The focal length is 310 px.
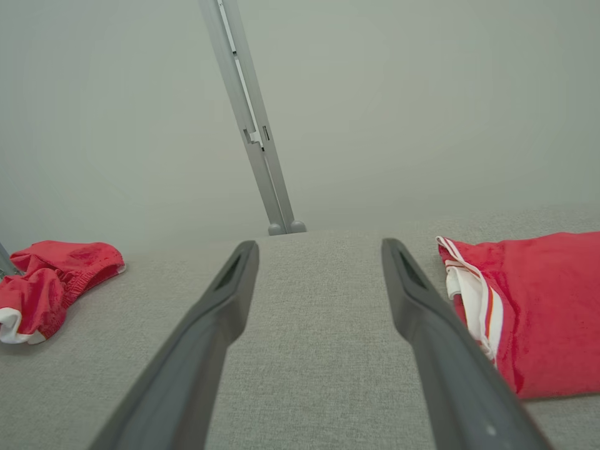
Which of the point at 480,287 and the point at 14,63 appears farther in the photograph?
the point at 14,63

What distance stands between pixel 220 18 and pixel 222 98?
16.7 cm

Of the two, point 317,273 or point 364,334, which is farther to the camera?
point 317,273

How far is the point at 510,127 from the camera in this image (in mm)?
666

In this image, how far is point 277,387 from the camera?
0.829 feet

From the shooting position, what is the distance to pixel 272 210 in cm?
86.7

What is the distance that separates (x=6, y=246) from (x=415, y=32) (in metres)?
1.451

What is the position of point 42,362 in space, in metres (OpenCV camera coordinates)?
(-0.297, 0.159, 0.353)

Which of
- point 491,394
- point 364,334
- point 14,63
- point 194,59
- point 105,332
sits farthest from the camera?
point 14,63

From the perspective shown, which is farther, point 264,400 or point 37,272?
point 37,272

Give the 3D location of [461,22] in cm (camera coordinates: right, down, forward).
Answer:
(32.3, -40.6, 59.5)

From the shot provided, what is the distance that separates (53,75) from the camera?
2.583 feet

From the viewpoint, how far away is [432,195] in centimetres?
76.6

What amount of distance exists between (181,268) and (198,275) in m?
0.050

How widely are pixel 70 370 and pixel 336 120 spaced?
65.4cm

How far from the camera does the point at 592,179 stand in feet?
2.244

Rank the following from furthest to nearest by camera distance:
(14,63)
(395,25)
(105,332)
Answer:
(14,63), (395,25), (105,332)

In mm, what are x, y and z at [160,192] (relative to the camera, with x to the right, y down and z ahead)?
(-402, -94, 897)

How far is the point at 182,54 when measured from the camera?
71.6 cm

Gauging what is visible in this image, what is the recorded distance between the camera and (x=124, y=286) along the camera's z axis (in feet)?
1.535

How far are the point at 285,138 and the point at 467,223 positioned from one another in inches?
19.09

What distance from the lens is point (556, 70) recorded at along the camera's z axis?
23.76 inches

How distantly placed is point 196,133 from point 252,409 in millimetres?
713
